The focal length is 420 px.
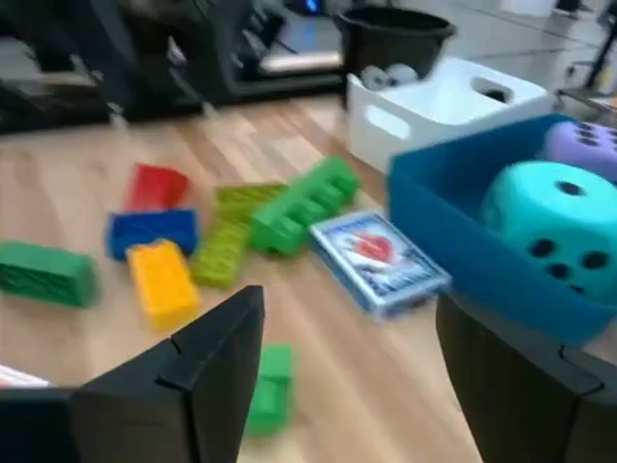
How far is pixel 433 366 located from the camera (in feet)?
0.873

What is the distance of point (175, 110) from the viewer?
0.506m

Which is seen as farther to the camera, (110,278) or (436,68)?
(436,68)

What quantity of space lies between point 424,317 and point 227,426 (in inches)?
9.51

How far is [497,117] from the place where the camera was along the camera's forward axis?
41.6 centimetres

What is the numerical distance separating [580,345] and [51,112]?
0.524m

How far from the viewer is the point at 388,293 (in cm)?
28.7

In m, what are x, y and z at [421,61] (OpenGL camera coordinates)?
(0.137, 0.205, -0.509)

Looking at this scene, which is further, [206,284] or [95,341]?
[206,284]

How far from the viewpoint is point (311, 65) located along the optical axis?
2.176 feet

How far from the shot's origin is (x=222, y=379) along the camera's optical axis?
7.4 centimetres

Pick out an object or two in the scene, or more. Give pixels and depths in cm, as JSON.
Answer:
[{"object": "green brick", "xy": [272, 379], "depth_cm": 21.8}]

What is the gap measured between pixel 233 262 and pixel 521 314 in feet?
0.643

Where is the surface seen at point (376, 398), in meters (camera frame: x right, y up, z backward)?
(0.040, -0.097, -0.245)

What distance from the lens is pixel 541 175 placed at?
0.975ft

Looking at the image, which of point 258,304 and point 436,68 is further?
point 436,68

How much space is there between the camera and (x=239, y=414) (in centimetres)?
8.5

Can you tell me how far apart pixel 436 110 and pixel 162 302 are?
0.431 m
